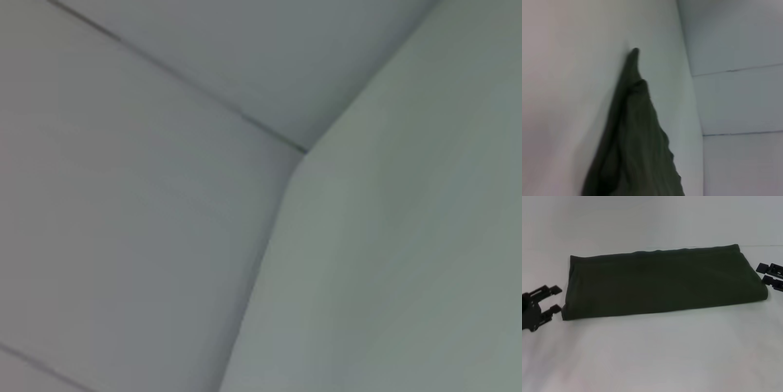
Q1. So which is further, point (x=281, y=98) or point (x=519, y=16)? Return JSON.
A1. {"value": "point (x=281, y=98)"}

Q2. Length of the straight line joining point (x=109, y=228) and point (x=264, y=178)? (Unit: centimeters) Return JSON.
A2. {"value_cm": 20.2}

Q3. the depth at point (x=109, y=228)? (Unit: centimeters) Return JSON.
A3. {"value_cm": 118.0}

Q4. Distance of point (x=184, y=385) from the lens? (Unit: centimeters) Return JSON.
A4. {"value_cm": 113.2}

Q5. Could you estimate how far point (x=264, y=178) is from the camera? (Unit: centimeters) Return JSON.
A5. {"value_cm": 130.3}

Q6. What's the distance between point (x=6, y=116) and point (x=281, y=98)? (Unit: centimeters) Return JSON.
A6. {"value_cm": 28.5}

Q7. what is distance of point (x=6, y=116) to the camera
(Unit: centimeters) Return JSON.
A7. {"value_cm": 118.9}

